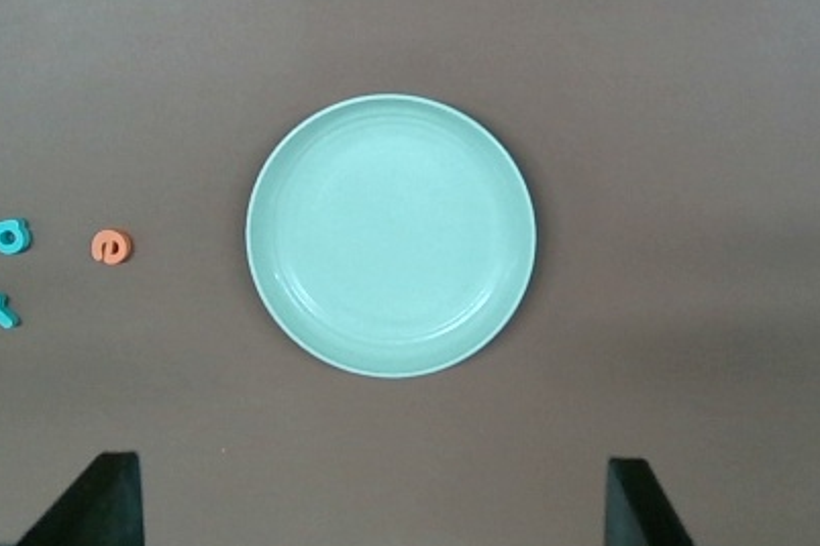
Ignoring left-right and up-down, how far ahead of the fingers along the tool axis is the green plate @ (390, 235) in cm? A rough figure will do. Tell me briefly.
The green plate: 40cm.

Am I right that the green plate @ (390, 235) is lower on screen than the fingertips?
No.

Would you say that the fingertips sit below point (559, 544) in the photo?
No.

